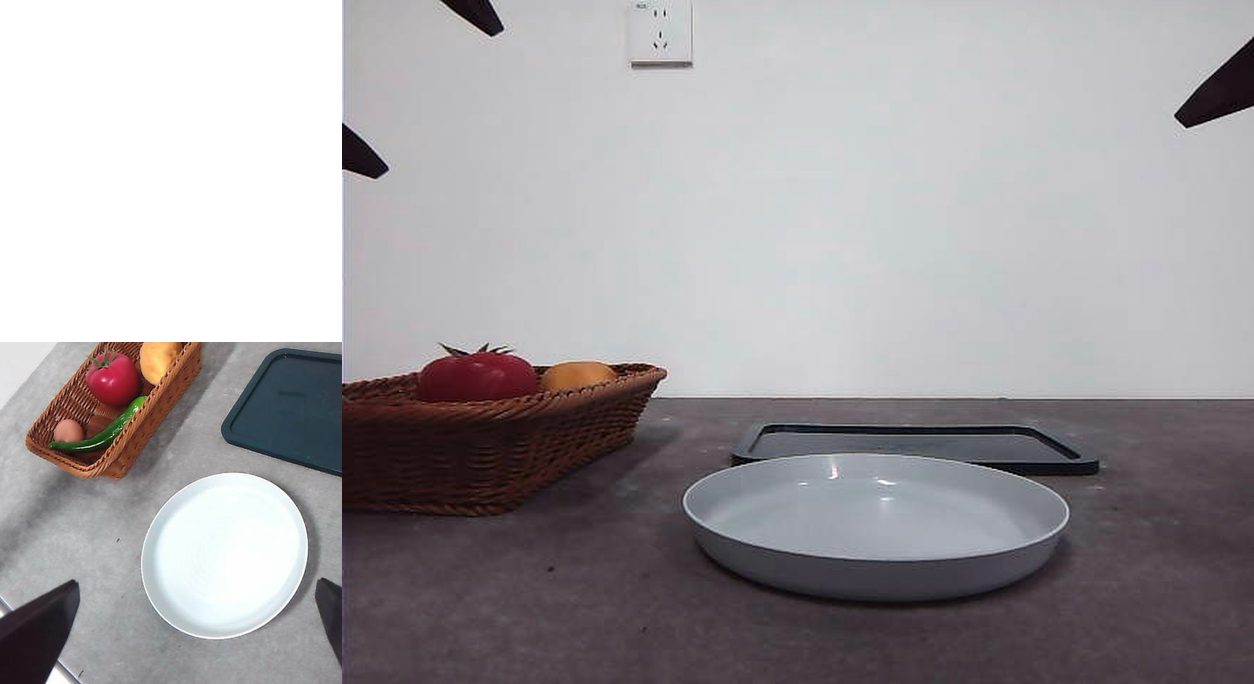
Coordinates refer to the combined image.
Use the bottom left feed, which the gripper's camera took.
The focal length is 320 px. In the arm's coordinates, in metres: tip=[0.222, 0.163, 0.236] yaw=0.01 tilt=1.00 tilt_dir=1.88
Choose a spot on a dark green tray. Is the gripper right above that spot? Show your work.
Dark green tray: pixel (334, 413)
Spot straight below the gripper: (294, 662)
Error right in the picture ≈ 0.090 m
Error up in the picture ≈ 0.262 m
Picture right, in the arm's axes = (cos(yaw), sin(yaw)) = (cos(0.01), sin(0.01)) = (1.000, 0.010)
Picture up, in the arm's axes = (-sin(yaw), cos(yaw)) = (-0.010, 1.000)
Move = error right × picture right + error up × picture up = 0.090 × (1.000, 0.010) + 0.262 × (-0.010, 1.000) = (0.087, 0.263) m
New position = tip + move = (0.222, 0.163) + (0.087, 0.263) = (0.309, 0.426) m
Length of the move = √(0.087² + 0.263²) = 0.277 m
Lined up (within 0.02 m)? 0.277 ≥ 0.02, so no
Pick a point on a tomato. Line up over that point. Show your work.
Tomato: pixel (114, 379)
Spot straight below the gripper: (294, 662)
Error right in the picture ≈ -0.188 m
Error up in the picture ≈ 0.380 m
Picture right, in the arm's axes = (cos(yaw), sin(yaw)) = (cos(0.01), sin(0.01)) = (1.000, 0.010)
Picture up, in the arm's axes = (-sin(yaw), cos(yaw)) = (-0.010, 1.000)
Move = error right × picture right + error up × picture up = -0.188 × (1.000, 0.010) + 0.380 × (-0.010, 1.000) = (-0.192, 0.378) m
New position = tip + move = (0.222, 0.163) + (-0.192, 0.378) = (0.030, 0.541) m
Length of the move = √((-0.192)² + 0.378²) = 0.424 m
Lined up before moving (within 0.02 m)? 0.424 ≥ 0.02, so no
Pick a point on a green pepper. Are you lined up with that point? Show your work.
Green pepper: pixel (99, 435)
Spot straight below the gripper: (294, 662)
Error right in the picture ≈ -0.217 m
Error up in the picture ≈ 0.299 m
Picture right, in the arm's axes = (cos(yaw), sin(yaw)) = (cos(0.01), sin(0.01)) = (1.000, 0.010)
Picture up, in the arm's axes = (-sin(yaw), cos(yaw)) = (-0.010, 1.000)
Move = error right × picture right + error up × picture up = -0.217 × (1.000, 0.010) + 0.299 × (-0.010, 1.000) = (-0.220, 0.297) m
New position = tip + move = (0.222, 0.163) + (-0.220, 0.297) = (0.002, 0.460) m
Length of the move = √((-0.220)² + 0.297²) = 0.370 m
Lined up (within 0.02 m)? 0.370 ≥ 0.02, so no
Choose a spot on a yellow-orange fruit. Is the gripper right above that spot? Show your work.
Yellow-orange fruit: pixel (157, 356)
Spot straight below the gripper: (294, 662)
Error right in the picture ≈ -0.115 m
Error up in the picture ≈ 0.392 m
Picture right, in the arm's axes = (cos(yaw), sin(yaw)) = (cos(0.01), sin(0.01)) = (1.000, 0.010)
Picture up, in the arm's axes = (-sin(yaw), cos(yaw)) = (-0.010, 1.000)
Move = error right × picture right + error up × picture up = -0.115 × (1.000, 0.010) + 0.392 × (-0.010, 1.000) = (-0.119, 0.391) m
New position = tip + move = (0.222, 0.163) + (-0.119, 0.391) = (0.103, 0.554) m
Length of the move = √((-0.119)² + 0.391²) = 0.409 m
Lined up (within 0.02 m)? 0.409 ≥ 0.02, so no
